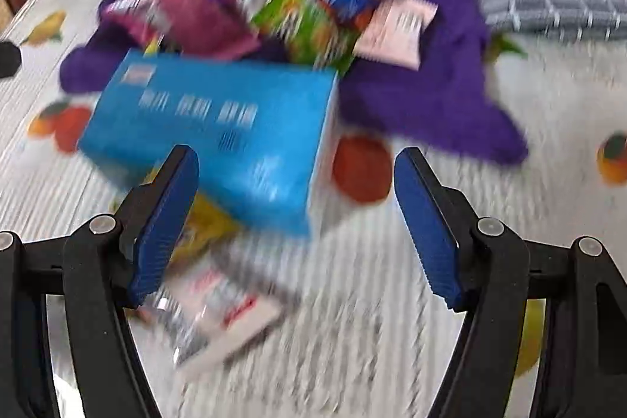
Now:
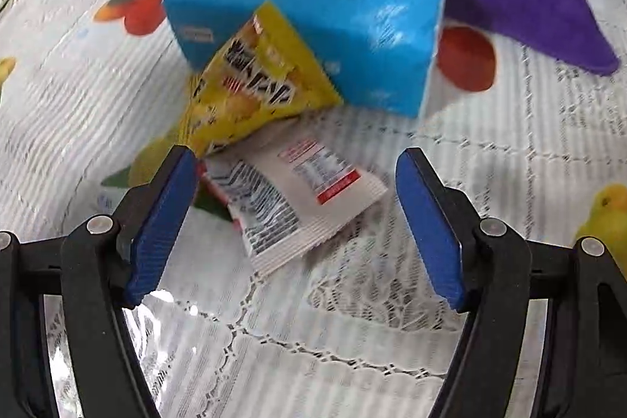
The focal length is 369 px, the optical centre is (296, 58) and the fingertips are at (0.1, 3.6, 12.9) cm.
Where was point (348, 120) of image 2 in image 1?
[250, 244]
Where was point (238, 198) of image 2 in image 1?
[162, 319]
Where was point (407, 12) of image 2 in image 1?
[283, 165]
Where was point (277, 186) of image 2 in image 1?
[190, 311]
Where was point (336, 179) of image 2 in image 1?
[238, 304]
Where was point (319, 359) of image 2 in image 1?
out of view
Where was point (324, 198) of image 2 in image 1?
[229, 321]
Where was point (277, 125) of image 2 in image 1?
[185, 261]
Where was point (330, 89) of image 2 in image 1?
[230, 219]
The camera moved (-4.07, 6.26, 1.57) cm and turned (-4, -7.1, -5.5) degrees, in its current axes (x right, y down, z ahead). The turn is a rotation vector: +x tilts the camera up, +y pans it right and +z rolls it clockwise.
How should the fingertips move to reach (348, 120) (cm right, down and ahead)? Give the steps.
Match in image 1: (250, 244)
Lens distortion: too large to triangulate
Depth by eye ≈ 20.0 cm
Right of the camera = (x - centre x) * depth / focal length = (348 - 296) * 20.0 / 369 = 2.8 cm
Down from the camera = (y - centre y) * depth / focal length = (120 - 58) * 20.0 / 369 = 3.4 cm
From the fingertips = (right, down, depth) - fingertips = (2.8, 3.4, 20.0) - (0.1, 3.6, 12.9) = (2.7, -0.2, 7.1) cm
Between the fingers? no
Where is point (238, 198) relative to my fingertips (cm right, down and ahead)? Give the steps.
Match in image 1: (162, 319)
Lens distortion: too large to triangulate
Depth by eye ≈ 15.8 cm
Right of the camera ≈ -2.6 cm
Down from the camera ≈ 6.4 cm
From the fingertips = (right, down, depth) - fingertips = (-2.6, 6.4, 15.8) - (0.1, 3.6, 12.9) = (-2.7, 2.8, 2.9) cm
Between the fingers? no
